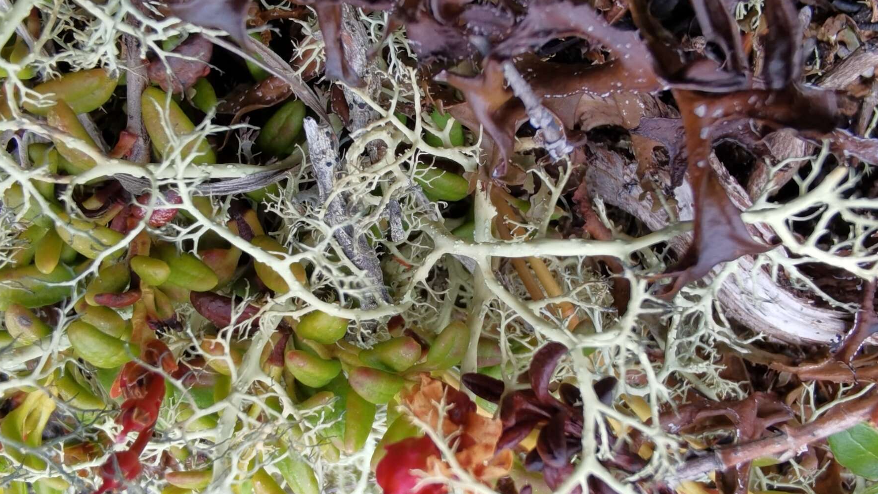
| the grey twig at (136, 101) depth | 6 cm |
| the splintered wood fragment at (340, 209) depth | 6 cm |
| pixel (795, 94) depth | 5 cm |
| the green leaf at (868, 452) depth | 7 cm |
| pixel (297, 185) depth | 7 cm |
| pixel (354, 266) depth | 7 cm |
